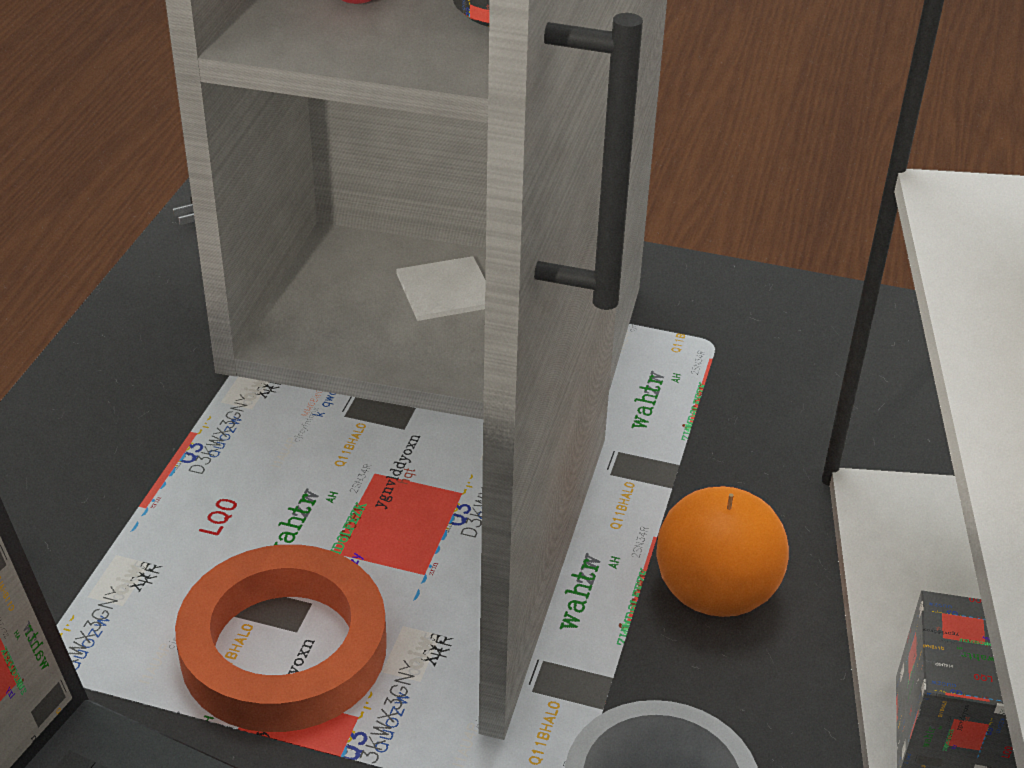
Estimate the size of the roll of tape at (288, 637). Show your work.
Physical size ≈ 11.0 cm
Opposite edges: (178, 651), (385, 625)
Size in the image = √((385 − 178)² + (651 − 625)²) = 209 px
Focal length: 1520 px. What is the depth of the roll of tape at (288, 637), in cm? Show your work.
Depth = focal length × physical size / size in the image = 1520 × 11.0 / 209 = 80.0 cm
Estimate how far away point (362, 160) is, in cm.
108.6
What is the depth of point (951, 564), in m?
0.88
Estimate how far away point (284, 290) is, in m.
1.06
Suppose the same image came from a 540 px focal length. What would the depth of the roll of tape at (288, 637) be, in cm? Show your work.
Depth = focal length × physical size / size in the image = 540 × 11.0 / 209 = 28.4 cm
